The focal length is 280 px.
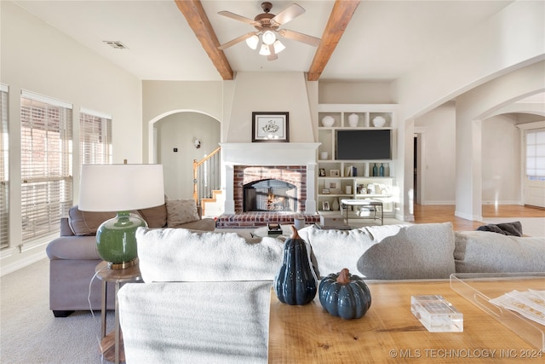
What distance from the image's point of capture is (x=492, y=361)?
0.64m

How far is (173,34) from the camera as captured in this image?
3945 mm

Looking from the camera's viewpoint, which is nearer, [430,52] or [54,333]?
[54,333]

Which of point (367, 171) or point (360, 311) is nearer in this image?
point (360, 311)

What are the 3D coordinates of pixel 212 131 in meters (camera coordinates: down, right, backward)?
(-1.34, -1.61, -7.56)

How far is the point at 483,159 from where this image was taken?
25.4 ft

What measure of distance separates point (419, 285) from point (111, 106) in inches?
222

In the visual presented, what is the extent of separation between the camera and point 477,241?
4.43 ft

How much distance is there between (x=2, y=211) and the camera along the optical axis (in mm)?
3209

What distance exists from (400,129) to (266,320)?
5716 millimetres

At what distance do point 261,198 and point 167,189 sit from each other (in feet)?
10.3

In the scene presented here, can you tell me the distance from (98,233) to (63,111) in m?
3.46

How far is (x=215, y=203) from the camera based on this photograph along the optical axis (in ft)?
20.4

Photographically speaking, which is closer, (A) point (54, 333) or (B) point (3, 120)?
(A) point (54, 333)

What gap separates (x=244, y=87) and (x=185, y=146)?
9.36 ft

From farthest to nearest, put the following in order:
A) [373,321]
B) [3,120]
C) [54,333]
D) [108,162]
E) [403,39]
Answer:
[108,162]
[403,39]
[3,120]
[54,333]
[373,321]

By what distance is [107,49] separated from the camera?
450 centimetres

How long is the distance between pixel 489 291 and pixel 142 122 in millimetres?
6501

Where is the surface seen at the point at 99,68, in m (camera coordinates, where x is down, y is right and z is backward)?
(-1.91, -2.93, -4.78)

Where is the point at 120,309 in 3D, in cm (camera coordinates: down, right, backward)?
(56, -66, -123)

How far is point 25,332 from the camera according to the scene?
2.01 m

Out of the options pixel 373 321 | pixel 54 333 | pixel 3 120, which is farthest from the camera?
pixel 3 120

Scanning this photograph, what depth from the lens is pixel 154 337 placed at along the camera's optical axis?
4.02 feet
